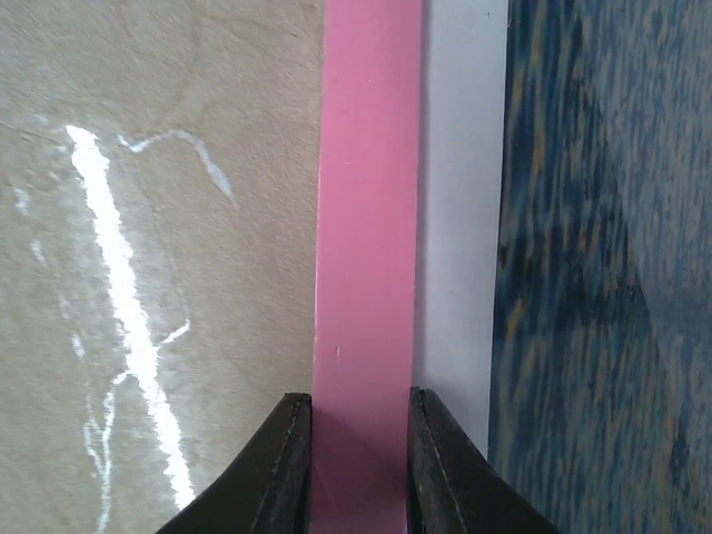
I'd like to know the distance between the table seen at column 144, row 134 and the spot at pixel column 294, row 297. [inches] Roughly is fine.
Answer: ~2 inches
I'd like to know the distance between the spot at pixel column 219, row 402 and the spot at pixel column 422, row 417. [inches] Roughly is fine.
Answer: ~2 inches
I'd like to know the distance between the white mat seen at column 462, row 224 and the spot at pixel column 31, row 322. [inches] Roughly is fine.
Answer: ~4 inches
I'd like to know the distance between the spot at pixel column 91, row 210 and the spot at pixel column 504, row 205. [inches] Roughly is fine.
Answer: ~4 inches
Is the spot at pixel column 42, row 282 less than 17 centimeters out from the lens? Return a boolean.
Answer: True
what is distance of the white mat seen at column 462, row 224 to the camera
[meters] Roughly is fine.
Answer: Roughly 0.10 meters.
